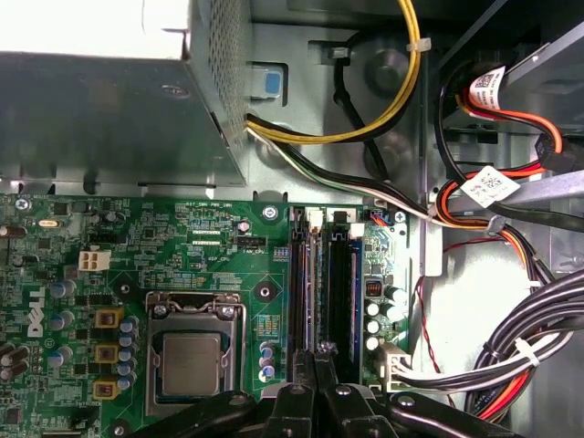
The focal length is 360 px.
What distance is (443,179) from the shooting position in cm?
21.2

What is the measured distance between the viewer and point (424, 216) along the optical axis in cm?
19.3

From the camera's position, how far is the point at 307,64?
216 mm

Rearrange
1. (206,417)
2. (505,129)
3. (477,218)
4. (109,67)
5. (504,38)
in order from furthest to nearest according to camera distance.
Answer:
(505,129) > (477,218) > (504,38) > (206,417) > (109,67)

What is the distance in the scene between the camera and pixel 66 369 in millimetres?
190

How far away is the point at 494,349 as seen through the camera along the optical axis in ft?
0.527

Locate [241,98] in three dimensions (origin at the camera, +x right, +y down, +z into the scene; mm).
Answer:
(-21, -55, 157)

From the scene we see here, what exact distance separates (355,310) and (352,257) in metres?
0.026

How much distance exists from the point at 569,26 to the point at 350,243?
11.8 centimetres

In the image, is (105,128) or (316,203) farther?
(316,203)

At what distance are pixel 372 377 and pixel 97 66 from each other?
0.182 metres

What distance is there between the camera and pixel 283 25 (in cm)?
21.7

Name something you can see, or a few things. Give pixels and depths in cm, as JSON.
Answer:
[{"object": "processor socket", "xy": [192, 360], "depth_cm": 18.9}]

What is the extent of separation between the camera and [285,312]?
19.8 centimetres

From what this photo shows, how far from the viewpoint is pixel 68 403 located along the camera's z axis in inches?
7.44

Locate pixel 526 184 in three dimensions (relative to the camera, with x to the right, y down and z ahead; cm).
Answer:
(8.4, -1.4, 12.7)

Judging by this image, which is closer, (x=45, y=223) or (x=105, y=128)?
(x=105, y=128)

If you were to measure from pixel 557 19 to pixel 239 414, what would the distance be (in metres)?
0.161
